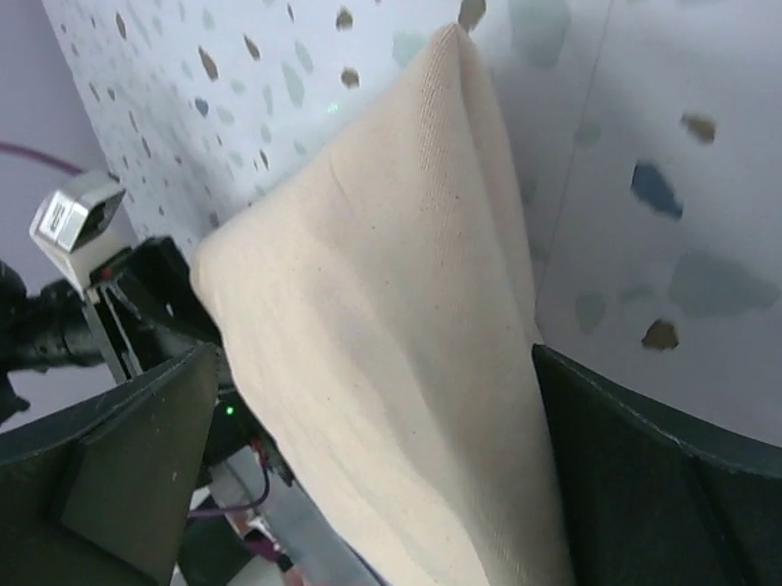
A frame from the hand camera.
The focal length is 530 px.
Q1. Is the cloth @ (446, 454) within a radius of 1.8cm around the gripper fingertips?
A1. no

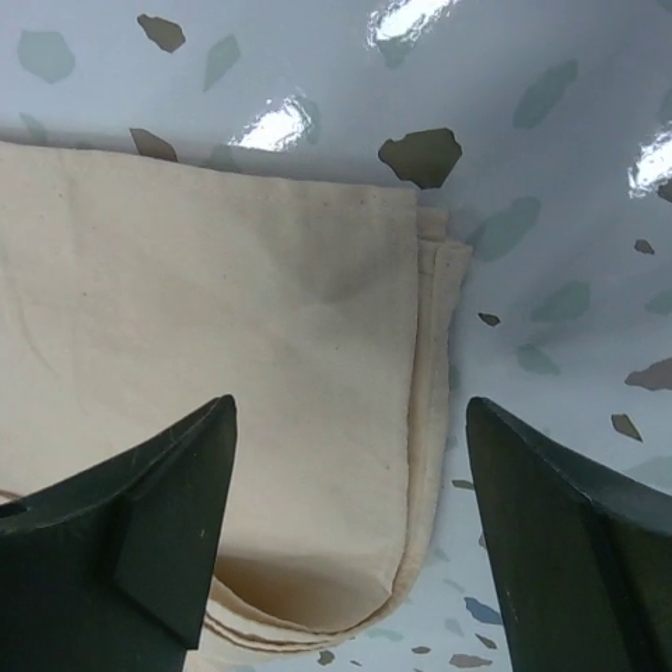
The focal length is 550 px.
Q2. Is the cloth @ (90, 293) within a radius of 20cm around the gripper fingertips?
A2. yes

